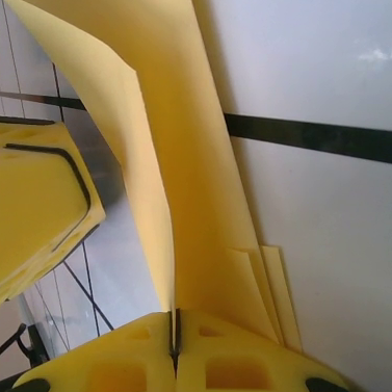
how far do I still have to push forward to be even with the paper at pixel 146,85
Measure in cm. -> 2.3 centimetres.
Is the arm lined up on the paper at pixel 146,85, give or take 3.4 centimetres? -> Nope.
